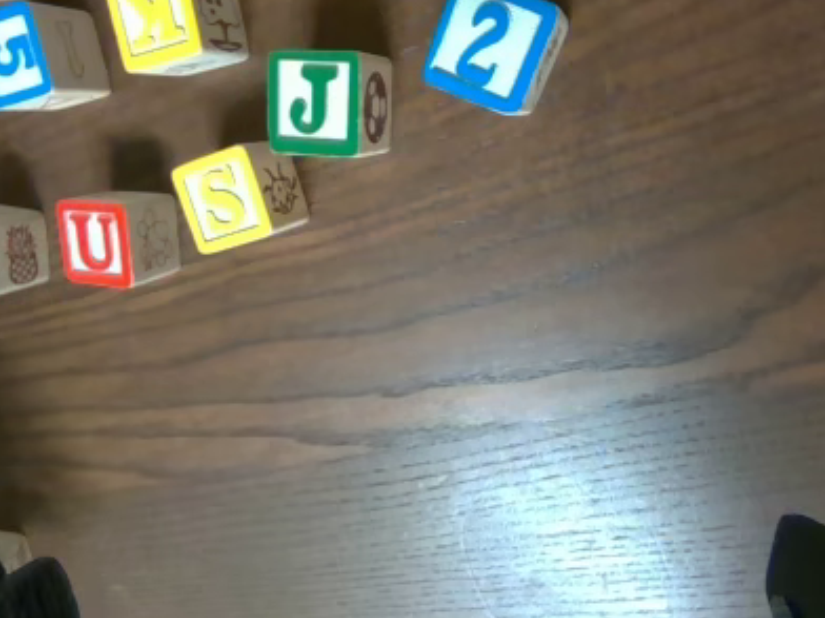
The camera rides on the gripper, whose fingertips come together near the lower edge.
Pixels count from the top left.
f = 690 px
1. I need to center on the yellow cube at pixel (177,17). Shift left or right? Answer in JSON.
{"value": "left"}
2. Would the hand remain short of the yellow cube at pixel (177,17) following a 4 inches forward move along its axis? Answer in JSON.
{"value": true}
